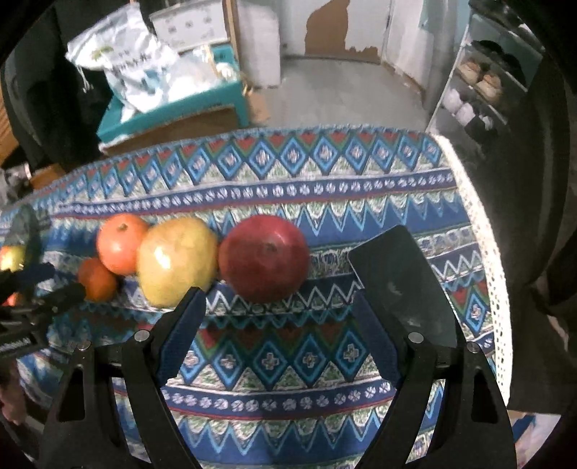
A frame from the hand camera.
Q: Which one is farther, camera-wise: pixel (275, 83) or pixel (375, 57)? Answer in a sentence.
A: The more distant is pixel (375, 57).
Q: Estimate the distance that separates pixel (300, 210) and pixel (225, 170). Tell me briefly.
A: 0.091 meters
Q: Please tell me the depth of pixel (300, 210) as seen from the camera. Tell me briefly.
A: Somewhere near 0.223 meters.
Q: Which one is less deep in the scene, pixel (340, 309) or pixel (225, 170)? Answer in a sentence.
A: Pixel (340, 309) is closer.
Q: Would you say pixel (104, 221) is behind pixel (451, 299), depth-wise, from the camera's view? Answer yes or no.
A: Yes.
